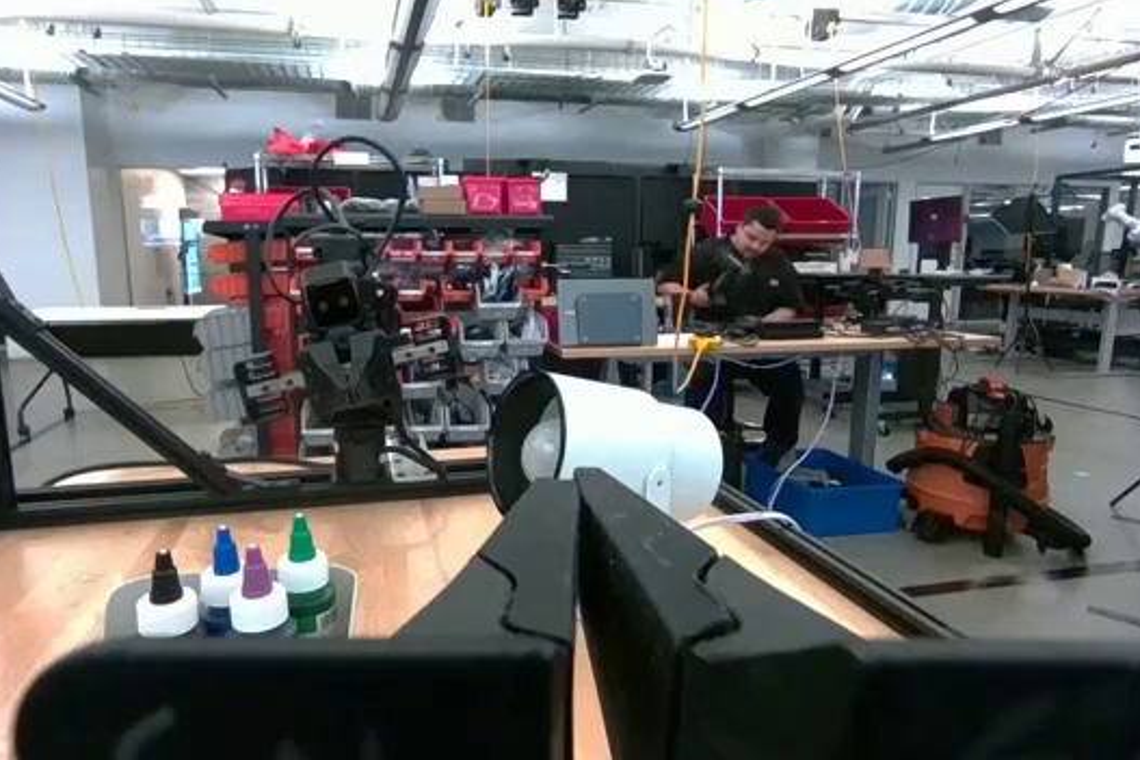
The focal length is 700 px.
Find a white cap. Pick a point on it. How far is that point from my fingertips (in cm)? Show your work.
Where the fingertips would meet: at (574, 492), depth ≈ 10.9 cm
White cap: at (258, 611), depth ≈ 33.1 cm
Forward = object depth - fingertip depth = 33.1 - 10.9 = 22.2 cm
Right of the fingertips ≈ -12.8 cm
Down from the fingertips ≈ 9.5 cm
Distance = sqrt(forward^2 + right^2 + down^2) = sqrt(22.2^2 + (-12.8)^2 + 9.5^2) = 27.3 cm
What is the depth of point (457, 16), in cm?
445.2
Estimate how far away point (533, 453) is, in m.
0.520
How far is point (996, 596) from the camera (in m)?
2.207
